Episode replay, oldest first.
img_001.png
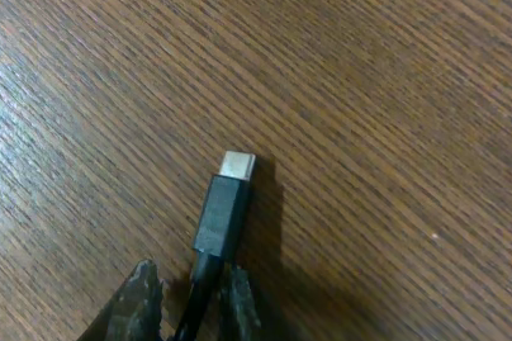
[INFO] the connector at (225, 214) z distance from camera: 4 inches
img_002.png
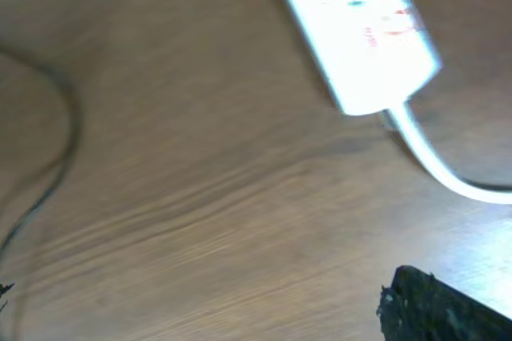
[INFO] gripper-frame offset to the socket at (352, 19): 4 inches right, 1 inch up, 9 inches forward
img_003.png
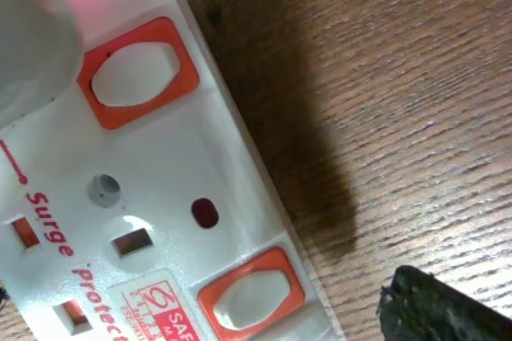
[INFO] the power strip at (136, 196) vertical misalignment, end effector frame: 1 inch up
